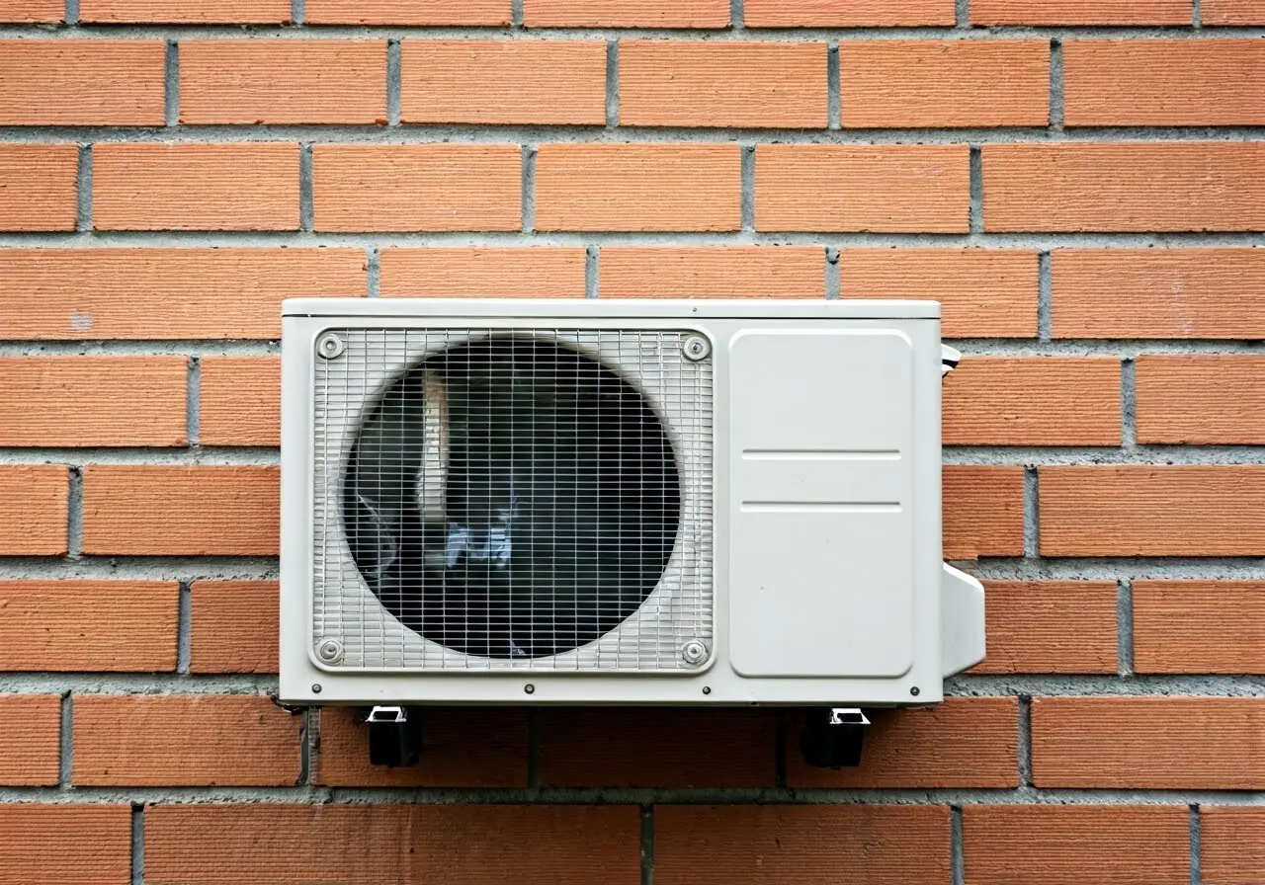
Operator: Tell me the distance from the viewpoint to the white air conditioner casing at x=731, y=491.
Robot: 153.6 cm
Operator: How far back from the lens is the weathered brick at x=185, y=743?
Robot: 177.6 cm
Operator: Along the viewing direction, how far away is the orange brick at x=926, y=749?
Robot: 178.4 cm
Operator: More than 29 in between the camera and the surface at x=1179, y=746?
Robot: Yep
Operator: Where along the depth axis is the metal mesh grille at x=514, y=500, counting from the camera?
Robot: 152.9 cm
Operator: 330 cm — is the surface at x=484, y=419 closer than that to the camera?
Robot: Yep
